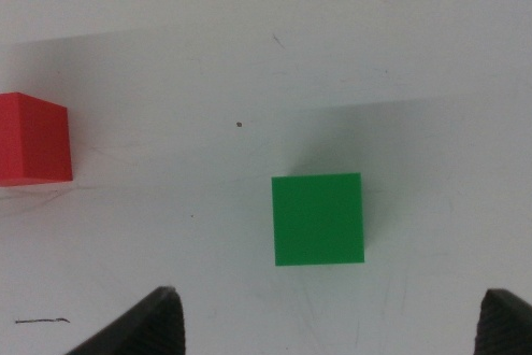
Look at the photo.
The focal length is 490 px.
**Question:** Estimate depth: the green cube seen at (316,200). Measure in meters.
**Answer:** That's 0.266 meters.

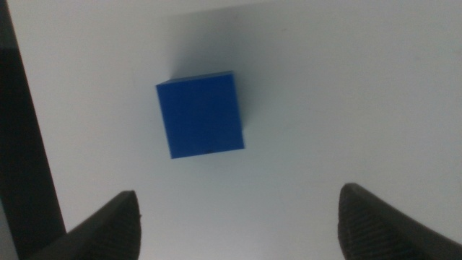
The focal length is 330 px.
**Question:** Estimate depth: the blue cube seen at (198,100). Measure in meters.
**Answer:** That's 0.203 meters.

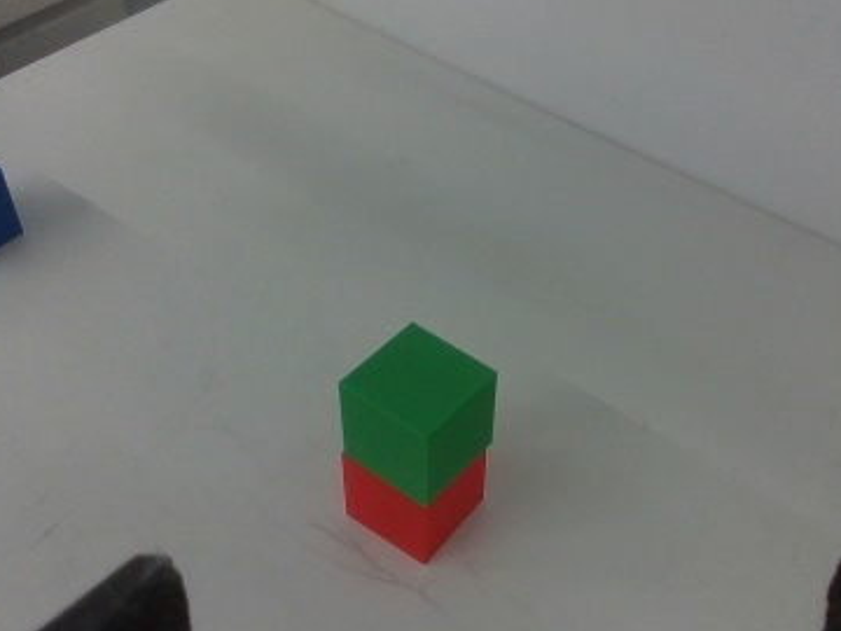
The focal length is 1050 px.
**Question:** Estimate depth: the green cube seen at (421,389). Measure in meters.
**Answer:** That's 0.453 meters.

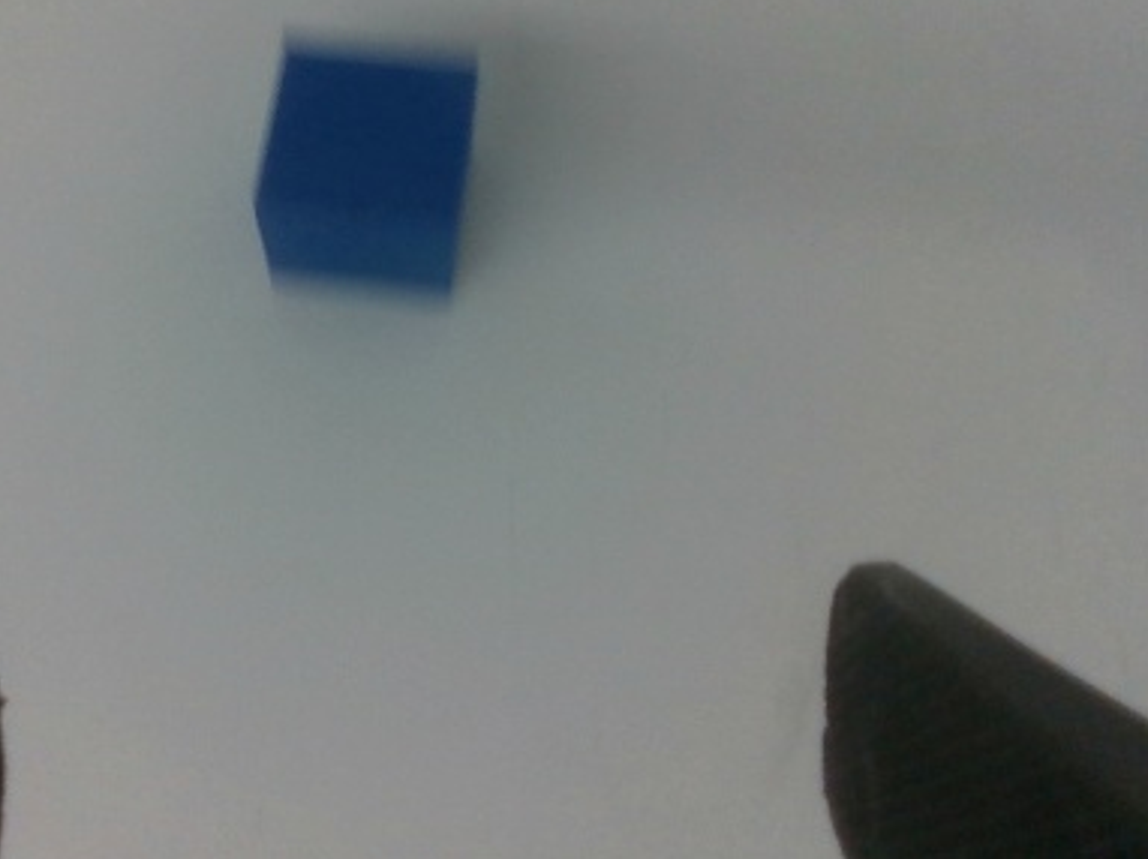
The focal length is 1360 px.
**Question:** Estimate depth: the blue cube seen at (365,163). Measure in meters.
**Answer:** That's 0.322 meters.

